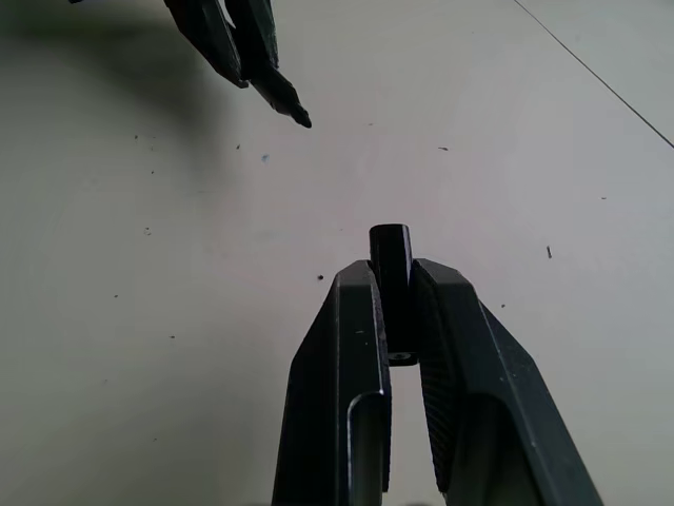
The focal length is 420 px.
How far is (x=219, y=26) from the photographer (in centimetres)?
16.8

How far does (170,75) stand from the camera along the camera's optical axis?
204mm

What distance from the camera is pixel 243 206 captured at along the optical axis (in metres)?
0.164

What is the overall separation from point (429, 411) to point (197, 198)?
0.405ft

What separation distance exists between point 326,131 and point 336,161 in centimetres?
2.0

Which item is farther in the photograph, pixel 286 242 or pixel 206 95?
pixel 206 95

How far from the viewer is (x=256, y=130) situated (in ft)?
0.622

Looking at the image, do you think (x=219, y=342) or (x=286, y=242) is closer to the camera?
(x=219, y=342)

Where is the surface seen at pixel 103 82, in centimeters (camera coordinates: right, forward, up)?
(-10.8, 19.5, 8.1)

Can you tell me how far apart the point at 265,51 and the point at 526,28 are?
0.691 feet

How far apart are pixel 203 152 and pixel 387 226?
0.111 meters

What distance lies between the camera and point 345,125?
199 mm

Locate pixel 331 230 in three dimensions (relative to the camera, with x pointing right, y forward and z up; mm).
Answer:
(0, 162, 9)

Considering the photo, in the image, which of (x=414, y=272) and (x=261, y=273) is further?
(x=261, y=273)

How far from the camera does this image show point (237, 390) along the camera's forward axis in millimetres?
112

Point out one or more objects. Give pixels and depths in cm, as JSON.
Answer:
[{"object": "cap", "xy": [392, 261], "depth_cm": 9.4}]

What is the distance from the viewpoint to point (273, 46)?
180 millimetres

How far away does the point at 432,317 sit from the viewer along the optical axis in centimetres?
7.4
